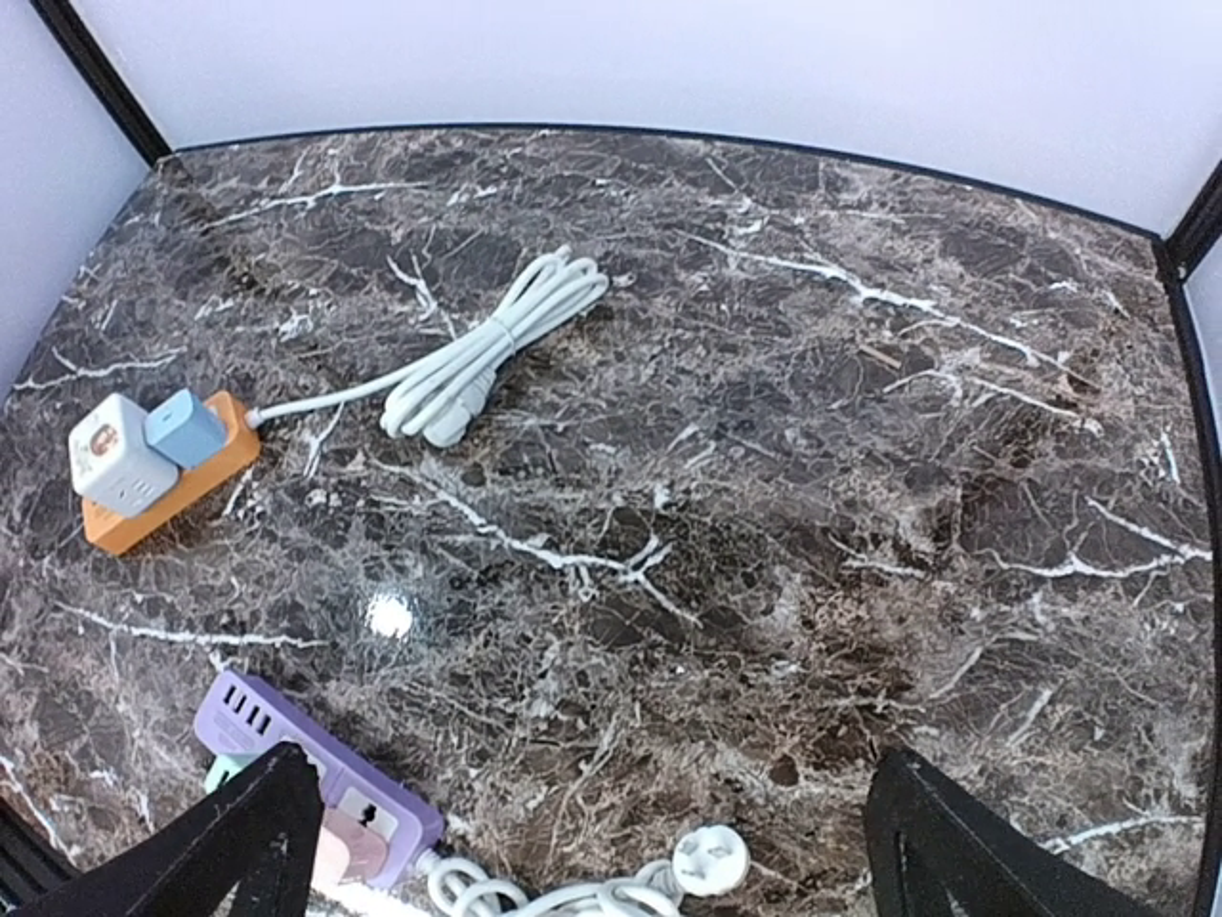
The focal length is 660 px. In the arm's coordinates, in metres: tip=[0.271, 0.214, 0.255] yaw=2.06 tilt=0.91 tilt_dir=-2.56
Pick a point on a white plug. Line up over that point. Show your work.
White plug: at (711, 860)
Going straight down, the gripper lands at: (653, 772)
Gap right in the picture ~ 0.028 m
Gap up in the picture ~ -0.042 m
Picture right, in the arm's axes = (cos(yaw), sin(yaw)) = (cos(2.06), sin(2.06)) = (-0.470, 0.883)
Picture up, in the arm's axes = (-sin(yaw), cos(yaw)) = (-0.883, -0.470)
Move = gap right * picture right + gap up * picture up = 0.028 * (-0.470, 0.883) + (-0.042) * (-0.883, -0.470) = (0.024, 0.044) m
New position = tip + move = (0.271, 0.214) + (0.024, 0.044) = (0.295, 0.258) m
Length of the move = sqrt(0.024**2 + 0.044**2) = 0.050 m
Lined up before the move (within 0.02 m)? 0.050 >= 0.02, so no
